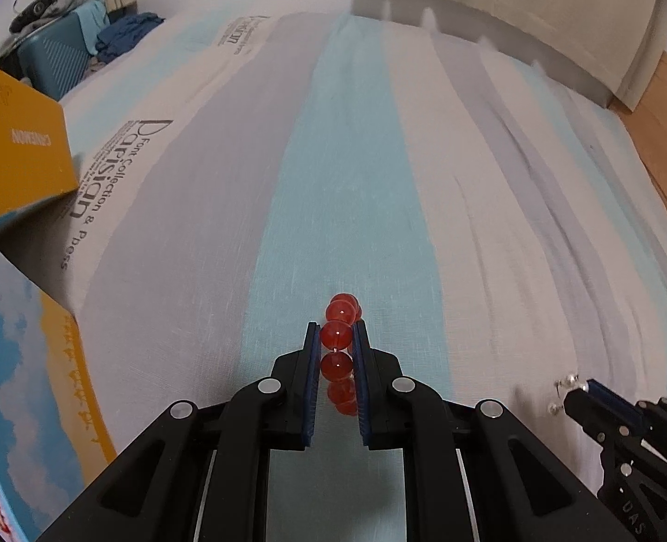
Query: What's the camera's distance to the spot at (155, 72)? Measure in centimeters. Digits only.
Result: 41.2
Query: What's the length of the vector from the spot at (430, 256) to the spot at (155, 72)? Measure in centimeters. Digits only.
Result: 64.5
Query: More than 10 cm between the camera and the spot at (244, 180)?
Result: yes
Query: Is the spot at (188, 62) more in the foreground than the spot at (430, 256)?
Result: no
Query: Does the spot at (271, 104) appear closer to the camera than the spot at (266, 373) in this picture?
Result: no
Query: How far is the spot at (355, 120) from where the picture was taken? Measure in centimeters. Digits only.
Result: 34.1
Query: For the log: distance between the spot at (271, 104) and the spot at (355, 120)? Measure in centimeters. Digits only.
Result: 12.2
